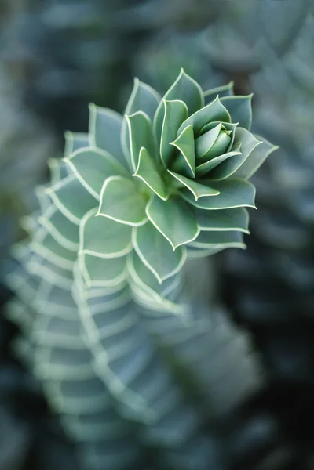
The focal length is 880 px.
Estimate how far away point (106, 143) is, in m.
0.23
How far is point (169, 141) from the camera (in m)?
0.20
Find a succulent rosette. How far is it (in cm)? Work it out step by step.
Pixel: (152, 189)
Endpoints: (60, 267), (249, 100)
Size in the image = √((249 - 60)² + (267 - 100)²) = 252 px
Actual size ≈ 6.0 cm
Depth = focal length · actual size / size in the image = 880 · 6.0 / 252 = 21.0 cm
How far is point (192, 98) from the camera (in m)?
0.21
